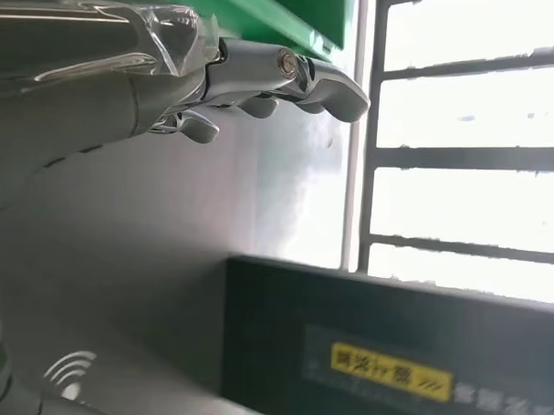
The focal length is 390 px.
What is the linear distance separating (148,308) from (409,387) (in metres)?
0.21

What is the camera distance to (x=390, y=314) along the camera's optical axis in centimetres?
30.7

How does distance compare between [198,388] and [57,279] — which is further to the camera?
[198,388]

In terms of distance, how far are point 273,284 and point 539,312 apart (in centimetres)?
20.4

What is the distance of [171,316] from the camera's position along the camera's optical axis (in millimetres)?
326

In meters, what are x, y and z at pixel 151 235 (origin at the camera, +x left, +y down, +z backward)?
(0.096, 0.022, -0.297)

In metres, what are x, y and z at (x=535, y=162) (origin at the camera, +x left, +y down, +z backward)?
(-1.203, -0.209, -1.853)

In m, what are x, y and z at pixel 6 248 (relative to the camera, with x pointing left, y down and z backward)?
(0.144, 0.022, -0.204)

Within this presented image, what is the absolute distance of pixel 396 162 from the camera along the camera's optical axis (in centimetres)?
215.9

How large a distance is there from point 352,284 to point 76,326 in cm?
20.6

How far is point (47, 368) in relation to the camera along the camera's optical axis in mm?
232

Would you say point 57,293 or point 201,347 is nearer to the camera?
point 57,293

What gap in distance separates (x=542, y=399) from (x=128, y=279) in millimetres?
290

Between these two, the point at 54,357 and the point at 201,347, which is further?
the point at 201,347

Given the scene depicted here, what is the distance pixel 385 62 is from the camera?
2.17 m

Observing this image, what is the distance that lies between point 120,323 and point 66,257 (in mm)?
69

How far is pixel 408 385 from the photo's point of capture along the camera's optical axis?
0.30 meters

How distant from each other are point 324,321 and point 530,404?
0.496 ft

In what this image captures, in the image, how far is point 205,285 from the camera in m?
0.36

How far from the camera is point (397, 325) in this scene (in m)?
0.30

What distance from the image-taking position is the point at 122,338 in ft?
0.92
